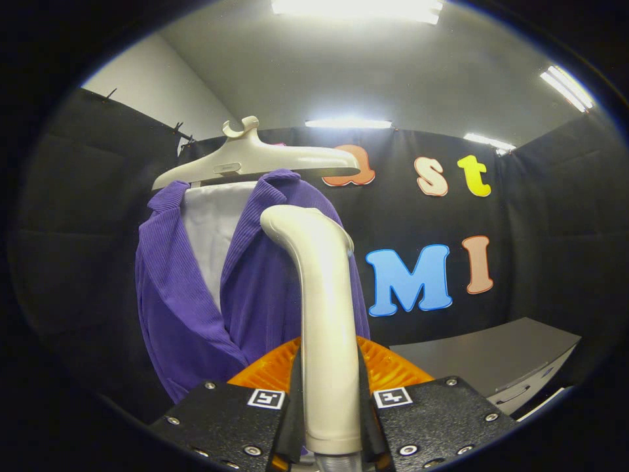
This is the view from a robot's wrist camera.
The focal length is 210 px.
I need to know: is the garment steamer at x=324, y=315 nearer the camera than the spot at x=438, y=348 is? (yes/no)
yes
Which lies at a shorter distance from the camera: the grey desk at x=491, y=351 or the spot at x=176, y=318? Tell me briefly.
Going with the spot at x=176, y=318.
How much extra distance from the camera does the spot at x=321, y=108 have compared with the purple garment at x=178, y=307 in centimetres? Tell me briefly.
The spot at x=321, y=108 sits 216.9 centimeters further back.
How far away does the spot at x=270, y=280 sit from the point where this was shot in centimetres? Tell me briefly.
I'd estimate 23.4 centimeters.
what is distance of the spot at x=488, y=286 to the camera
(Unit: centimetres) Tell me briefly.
Roughly 70.4 centimeters.
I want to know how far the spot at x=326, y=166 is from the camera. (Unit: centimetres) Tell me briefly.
Approximately 29.9 centimeters.
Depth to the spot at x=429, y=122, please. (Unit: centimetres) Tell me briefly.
Somewhere near 232.4 centimeters.
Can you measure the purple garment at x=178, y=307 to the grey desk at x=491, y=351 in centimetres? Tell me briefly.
Roughly 64.5 centimeters.
